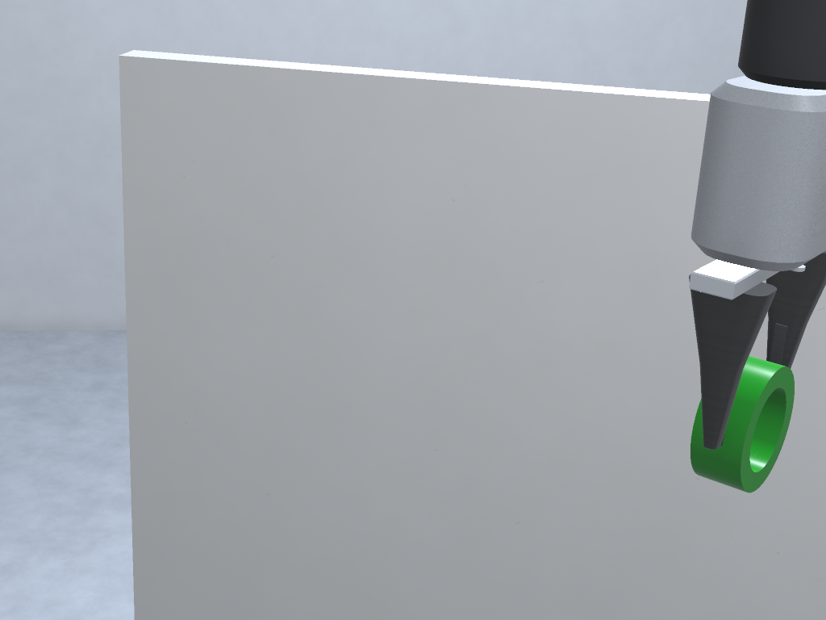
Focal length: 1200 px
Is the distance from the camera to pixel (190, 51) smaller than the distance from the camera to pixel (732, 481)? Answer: No
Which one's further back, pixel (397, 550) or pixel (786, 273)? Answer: Pixel (397, 550)
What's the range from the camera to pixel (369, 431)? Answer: 0.616 m
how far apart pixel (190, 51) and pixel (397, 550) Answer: 2.237 m
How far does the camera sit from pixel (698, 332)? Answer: 0.398 m
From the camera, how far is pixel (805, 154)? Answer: 0.369 m
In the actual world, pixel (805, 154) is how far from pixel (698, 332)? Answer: 0.067 m
